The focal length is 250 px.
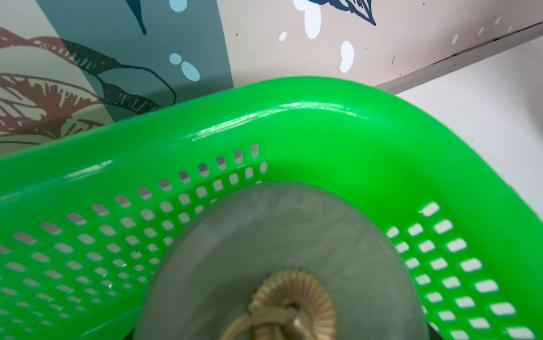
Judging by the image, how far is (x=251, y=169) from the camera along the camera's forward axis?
11.1cm

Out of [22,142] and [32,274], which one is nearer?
[32,274]

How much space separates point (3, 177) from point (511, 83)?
389 millimetres

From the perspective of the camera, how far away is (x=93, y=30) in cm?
13.8

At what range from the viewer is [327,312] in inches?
2.42

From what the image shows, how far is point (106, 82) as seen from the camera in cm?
15.8

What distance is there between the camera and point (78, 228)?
91mm

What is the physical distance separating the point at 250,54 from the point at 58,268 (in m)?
0.16

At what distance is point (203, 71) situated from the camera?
18.1 centimetres

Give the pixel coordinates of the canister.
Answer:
(277, 251)

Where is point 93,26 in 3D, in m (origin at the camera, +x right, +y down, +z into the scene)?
(-0.095, -0.072, 0.136)

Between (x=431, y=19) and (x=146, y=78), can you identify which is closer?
(x=146, y=78)

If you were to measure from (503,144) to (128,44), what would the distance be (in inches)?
12.07

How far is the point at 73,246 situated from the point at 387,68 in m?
0.29

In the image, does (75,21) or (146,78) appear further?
(146,78)

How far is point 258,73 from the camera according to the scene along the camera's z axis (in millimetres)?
205

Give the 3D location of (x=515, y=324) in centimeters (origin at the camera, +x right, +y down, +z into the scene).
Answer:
(8.1, 4.8, 7.9)

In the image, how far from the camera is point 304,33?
0.652 ft
